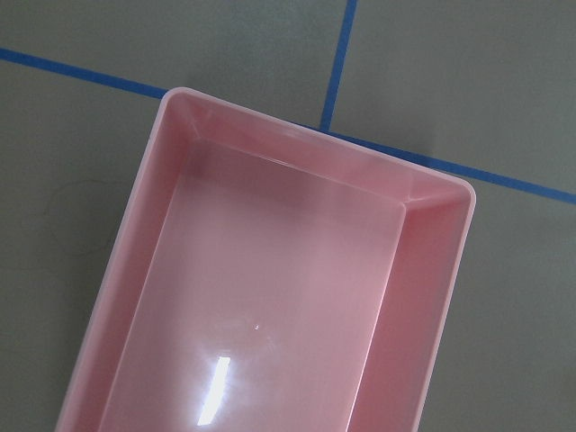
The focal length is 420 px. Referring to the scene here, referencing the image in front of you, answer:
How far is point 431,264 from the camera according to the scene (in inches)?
13.80

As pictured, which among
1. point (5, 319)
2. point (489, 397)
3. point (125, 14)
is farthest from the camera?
point (489, 397)

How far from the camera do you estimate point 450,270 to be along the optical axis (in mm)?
322

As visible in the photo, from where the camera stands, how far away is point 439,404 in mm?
418

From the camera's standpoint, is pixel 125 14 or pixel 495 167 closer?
pixel 125 14

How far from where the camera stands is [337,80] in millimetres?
418

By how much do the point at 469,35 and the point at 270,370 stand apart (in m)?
0.399

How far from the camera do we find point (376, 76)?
42.4cm

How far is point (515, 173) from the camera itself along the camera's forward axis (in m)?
0.440

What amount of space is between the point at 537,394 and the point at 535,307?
0.298ft

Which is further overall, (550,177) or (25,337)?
(550,177)

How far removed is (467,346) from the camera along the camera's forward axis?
1.394 feet

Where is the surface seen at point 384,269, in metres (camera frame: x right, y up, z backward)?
(0.095, -0.055, -0.415)

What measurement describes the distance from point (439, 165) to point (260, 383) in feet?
0.923

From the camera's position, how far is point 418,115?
1.404 ft

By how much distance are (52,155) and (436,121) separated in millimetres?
374

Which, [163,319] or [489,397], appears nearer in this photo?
[163,319]

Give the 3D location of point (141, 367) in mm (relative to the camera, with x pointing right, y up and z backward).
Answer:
(-135, -140, -380)

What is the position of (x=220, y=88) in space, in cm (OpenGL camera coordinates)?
(-6.7, 12.2, -40.2)

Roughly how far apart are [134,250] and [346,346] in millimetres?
219

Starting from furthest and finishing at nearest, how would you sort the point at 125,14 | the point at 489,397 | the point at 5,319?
the point at 489,397
the point at 125,14
the point at 5,319

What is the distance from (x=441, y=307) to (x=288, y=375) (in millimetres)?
164

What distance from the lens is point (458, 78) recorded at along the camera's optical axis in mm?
435
